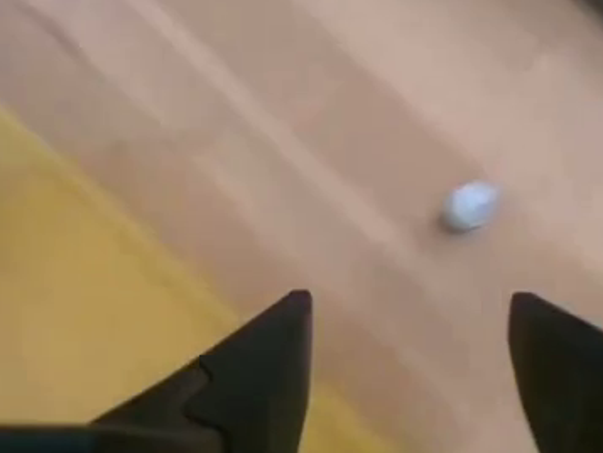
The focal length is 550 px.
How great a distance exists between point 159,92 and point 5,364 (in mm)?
140

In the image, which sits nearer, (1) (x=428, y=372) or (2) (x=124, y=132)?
(1) (x=428, y=372)

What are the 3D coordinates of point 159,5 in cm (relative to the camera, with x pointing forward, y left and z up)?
(27.3, 6.7, 10.6)

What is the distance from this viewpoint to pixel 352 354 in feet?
0.798

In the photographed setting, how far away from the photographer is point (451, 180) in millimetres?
250

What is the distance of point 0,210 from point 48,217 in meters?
0.022

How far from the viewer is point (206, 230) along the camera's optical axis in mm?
256

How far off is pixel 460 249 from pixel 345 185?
0.061 meters

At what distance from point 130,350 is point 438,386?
0.138m

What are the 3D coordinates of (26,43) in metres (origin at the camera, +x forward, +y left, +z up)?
(0.275, 0.129, 0.087)

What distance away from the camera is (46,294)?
25.7 centimetres

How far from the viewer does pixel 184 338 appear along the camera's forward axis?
25.0 cm

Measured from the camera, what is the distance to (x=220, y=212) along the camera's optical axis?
0.256 metres

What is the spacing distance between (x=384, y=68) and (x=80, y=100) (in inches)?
5.65

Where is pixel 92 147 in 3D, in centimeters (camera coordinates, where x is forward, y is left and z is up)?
(26.5, 9.6, 3.6)

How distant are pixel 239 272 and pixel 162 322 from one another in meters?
0.040

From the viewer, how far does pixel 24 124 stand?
269mm

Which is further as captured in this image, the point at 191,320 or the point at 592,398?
the point at 191,320

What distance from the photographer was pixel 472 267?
244 mm

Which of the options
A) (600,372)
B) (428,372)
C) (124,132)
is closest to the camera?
(600,372)

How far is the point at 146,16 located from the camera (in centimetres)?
27.2

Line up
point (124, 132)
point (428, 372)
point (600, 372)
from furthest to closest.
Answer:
point (124, 132) > point (428, 372) > point (600, 372)
